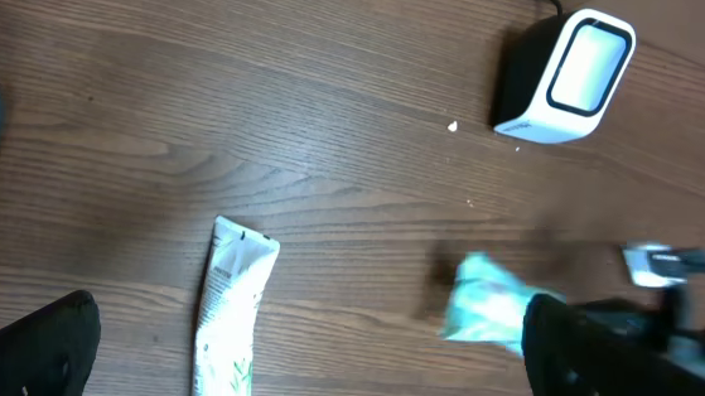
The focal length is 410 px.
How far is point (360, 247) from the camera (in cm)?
41.1
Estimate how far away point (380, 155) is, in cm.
41.5
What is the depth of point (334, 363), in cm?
40.7
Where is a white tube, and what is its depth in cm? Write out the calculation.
Location: (244, 250)
Edges: (200, 305), (255, 314)
Size in pixels = √((255 - 200)² + (314 - 305)²) = 56 px
Real size ≈ 4.7 cm
Depth = focal length · real size / size in pixels = 410 · 4.7 / 56 = 34.4 cm
